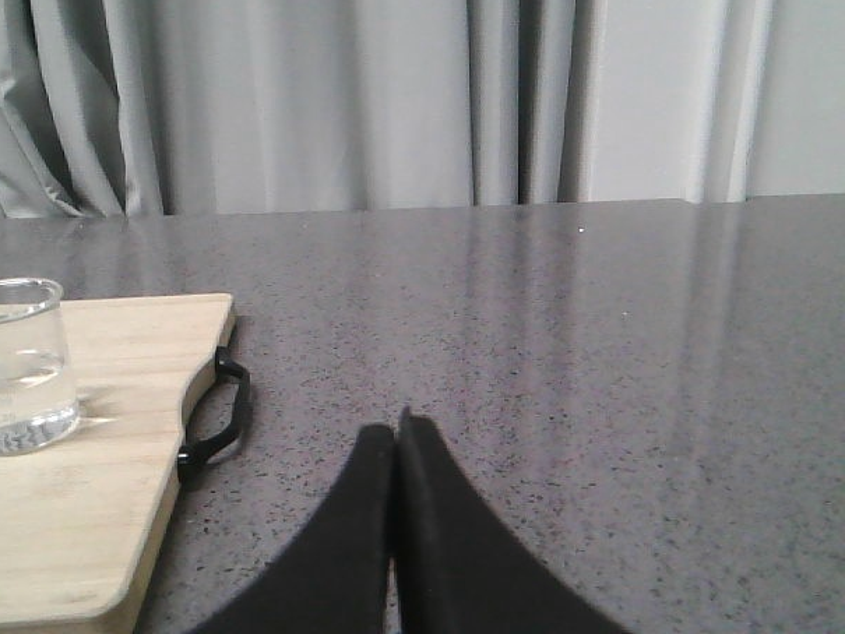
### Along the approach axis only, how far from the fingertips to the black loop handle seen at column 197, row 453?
I'd say 14.9cm.

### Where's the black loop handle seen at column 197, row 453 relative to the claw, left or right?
Confirmed: left.

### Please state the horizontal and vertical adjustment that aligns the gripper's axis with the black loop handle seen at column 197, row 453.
Shift 8.5cm left and 9.7cm down.

